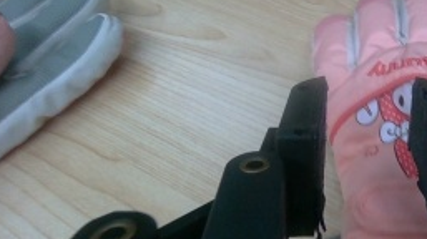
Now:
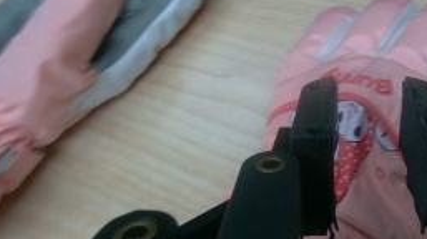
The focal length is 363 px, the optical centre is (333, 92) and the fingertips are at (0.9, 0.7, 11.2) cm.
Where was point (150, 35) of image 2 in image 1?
[32, 105]
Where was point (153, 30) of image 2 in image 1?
[37, 100]
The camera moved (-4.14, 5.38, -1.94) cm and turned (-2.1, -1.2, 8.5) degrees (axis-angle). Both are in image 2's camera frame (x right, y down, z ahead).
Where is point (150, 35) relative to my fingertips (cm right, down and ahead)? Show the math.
Same point in image 1: (32, 105)
Lens distortion: small
Corrected for the turn = (32, 105) rotated by (2.1, 1.2, -8.5) degrees = (50, 135)
Shift in x = 50 − 150 = -100 px
Pixels from centre = 50 − 333 = -283 px
Depth = (focal length × move right − pixels from centre × move ahead) / shift = (363 × (-4.14) − (-283) × (-1.94)) / (-100) = (-1502.82 − 549.02) / (-100) = -2051.84 / (-100) = 20.5 cm
Right of the camera = (x − centre x) × depth / focal length = (150 − 333) × 20.5 / 363 = -10.3 cm
Down from the camera = (y − centre y) × depth / focal length = (35 − 92) × 20.5 / 363 = -3.2 cm
Offset = (right, down, depth) − fingertips = (-10.3, -3.2, 20.5) − (0.9, 0.7, 11.2) = (-11.2, -3.9, 9.3) cm
Between the fingers? no
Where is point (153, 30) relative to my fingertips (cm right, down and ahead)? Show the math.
Same point in image 1: (37, 100)
Lens distortion: small
Corrected for the turn = (37, 100) rotated by (2.1, 1.2, -8.5) degrees = (53, 129)
Shift in x = 53 − 153 = -100 px
Pixels from centre = 53 − 333 = -280 px
Depth = (focal length × move right − pixels from centre × move ahead) / shift = (363 × (-4.14) − (-280) × (-1.94)) / (-100) = (-1502.82 − 543.2) / (-100) = -2046.02 / (-100) = 20.5 cm
Right of the camera = (x − centre x) × depth / focal length = (153 − 333) × 20.5 / 363 = -10.2 cm
Down from the camera = (y − centre y) × depth / focal length = (30 − 92) × 20.5 / 363 = -3.5 cm
Offset = (right, down, depth) − fingertips = (-10.2, -3.5, 20.5) − (0.9, 0.7, 11.2) = (-11.1, -4.2, 9.3) cm
Between the fingers? no
